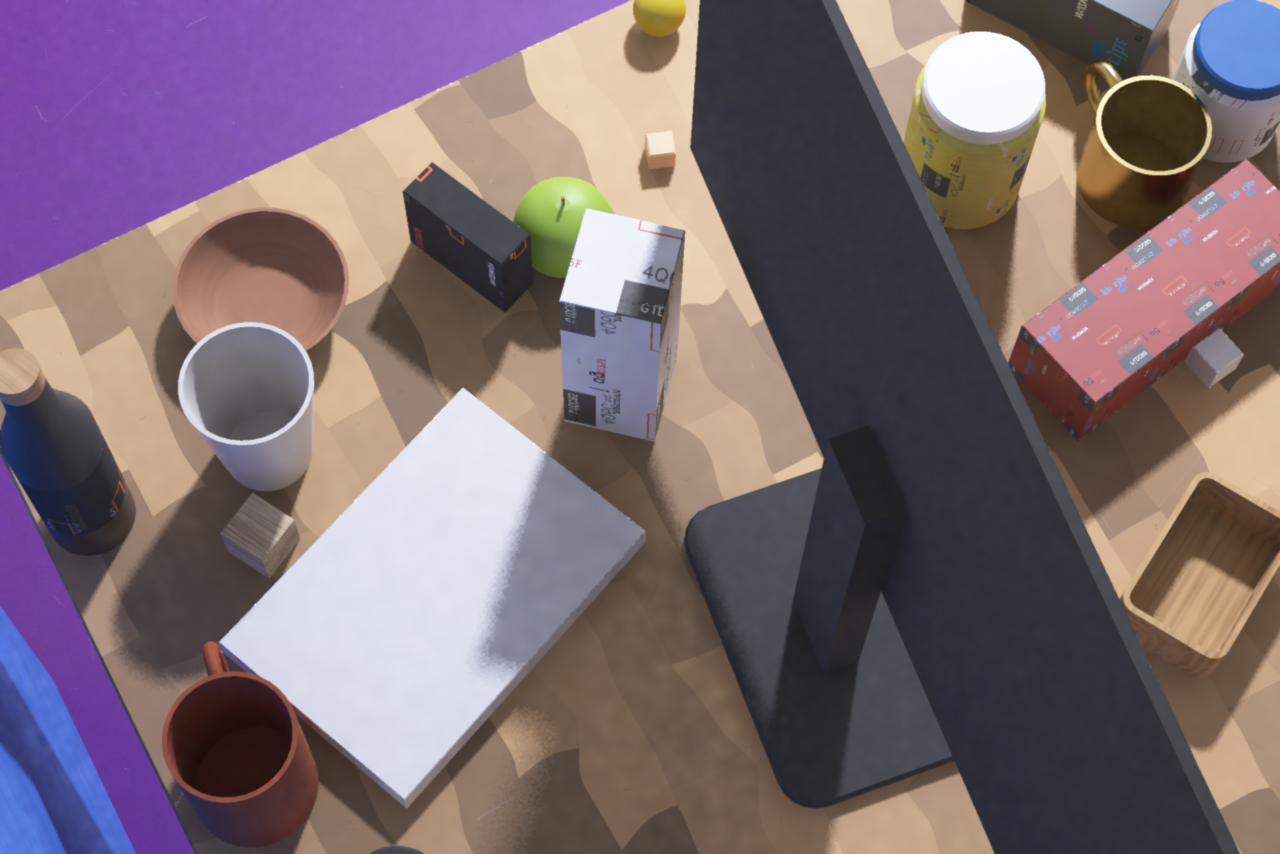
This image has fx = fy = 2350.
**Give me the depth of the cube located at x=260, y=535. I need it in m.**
1.56 m

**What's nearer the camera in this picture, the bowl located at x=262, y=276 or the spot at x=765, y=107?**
the spot at x=765, y=107

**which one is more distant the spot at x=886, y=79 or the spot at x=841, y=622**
the spot at x=886, y=79

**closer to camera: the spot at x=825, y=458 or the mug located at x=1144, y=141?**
the spot at x=825, y=458

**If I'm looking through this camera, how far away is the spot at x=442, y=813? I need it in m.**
1.52 m

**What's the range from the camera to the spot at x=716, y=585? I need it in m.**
1.57 m

